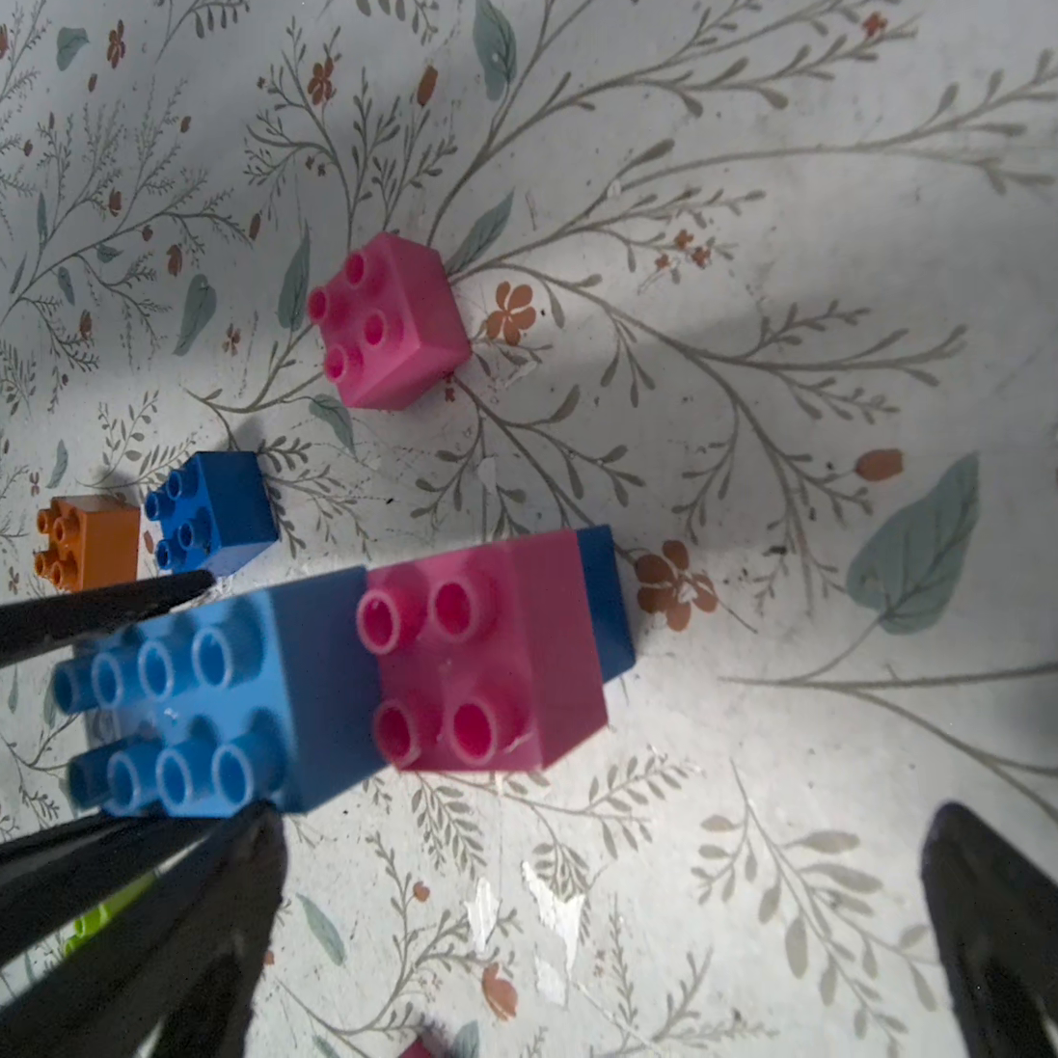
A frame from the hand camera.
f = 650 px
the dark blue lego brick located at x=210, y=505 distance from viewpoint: 0.204 m
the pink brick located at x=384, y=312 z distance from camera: 0.156 m
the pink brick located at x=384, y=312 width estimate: 0.036 m
